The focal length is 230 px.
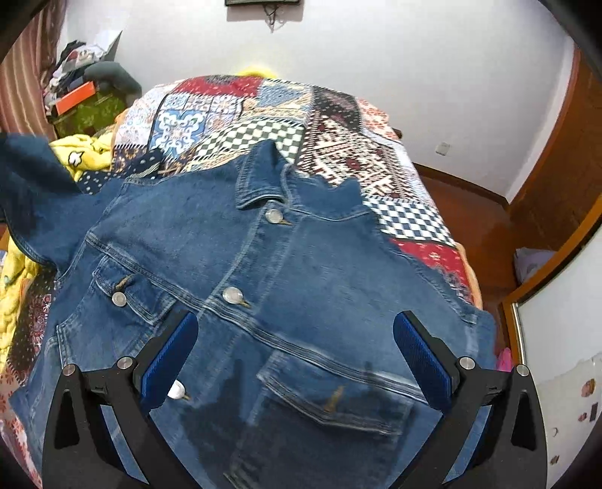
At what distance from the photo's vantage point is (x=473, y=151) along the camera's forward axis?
118.7cm

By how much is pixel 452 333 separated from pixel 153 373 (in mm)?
265

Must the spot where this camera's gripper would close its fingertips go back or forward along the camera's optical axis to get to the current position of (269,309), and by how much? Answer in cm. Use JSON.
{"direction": "forward", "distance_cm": 7.9}

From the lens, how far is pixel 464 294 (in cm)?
24.6

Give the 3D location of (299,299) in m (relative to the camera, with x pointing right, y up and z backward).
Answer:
(0.007, -0.049, -0.217)

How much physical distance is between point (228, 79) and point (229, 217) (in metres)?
0.540

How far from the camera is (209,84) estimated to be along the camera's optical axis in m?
0.499

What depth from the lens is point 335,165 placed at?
41.3 centimetres

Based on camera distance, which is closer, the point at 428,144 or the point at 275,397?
the point at 275,397

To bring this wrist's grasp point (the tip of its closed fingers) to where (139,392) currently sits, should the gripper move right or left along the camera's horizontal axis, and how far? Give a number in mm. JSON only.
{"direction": "left", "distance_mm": 52}

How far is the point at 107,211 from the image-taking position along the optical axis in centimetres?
25.1

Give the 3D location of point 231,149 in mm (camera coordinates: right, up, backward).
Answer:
(-106, 172, -367)

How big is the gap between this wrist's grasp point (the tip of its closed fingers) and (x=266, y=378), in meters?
0.083

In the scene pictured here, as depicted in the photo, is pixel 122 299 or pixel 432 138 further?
pixel 432 138

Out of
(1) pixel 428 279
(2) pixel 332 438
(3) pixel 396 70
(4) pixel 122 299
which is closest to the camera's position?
(2) pixel 332 438

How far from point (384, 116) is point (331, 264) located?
2.159 ft

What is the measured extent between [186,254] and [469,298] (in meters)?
0.364

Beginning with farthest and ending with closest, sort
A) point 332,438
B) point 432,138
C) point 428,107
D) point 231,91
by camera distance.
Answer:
point 432,138
point 428,107
point 231,91
point 332,438

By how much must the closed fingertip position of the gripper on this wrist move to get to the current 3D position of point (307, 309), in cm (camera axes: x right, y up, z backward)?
(1.3, -2.1, -8.2)

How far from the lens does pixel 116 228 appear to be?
237 millimetres

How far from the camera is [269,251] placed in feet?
0.790

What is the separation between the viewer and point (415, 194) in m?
0.395

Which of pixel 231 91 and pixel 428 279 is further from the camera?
pixel 231 91

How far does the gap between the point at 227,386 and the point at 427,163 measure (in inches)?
68.98

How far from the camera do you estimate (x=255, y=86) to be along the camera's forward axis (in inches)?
20.24

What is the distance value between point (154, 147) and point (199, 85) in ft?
0.760

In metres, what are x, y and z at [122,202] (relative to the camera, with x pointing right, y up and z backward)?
(-0.243, 0.065, -0.261)
